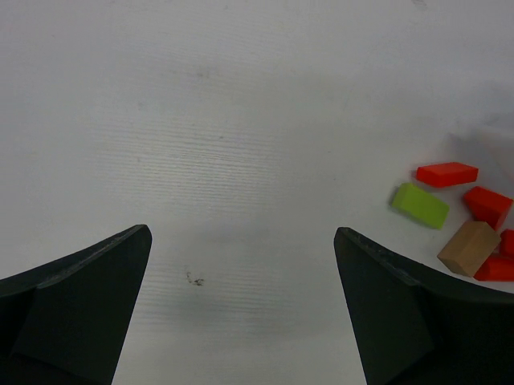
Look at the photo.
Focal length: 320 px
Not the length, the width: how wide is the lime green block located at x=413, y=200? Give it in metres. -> Roughly 0.027 m.
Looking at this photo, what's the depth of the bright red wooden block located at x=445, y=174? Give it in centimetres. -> Roughly 28.3 cm.
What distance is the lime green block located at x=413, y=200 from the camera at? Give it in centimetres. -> Roughly 29.1 cm.
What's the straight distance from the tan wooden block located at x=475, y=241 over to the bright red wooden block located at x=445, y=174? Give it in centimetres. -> Roughly 7.2 cm.
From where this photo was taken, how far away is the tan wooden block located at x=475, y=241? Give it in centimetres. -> Roughly 29.2 cm.
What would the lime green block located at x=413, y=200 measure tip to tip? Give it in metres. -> Roughly 0.053 m.
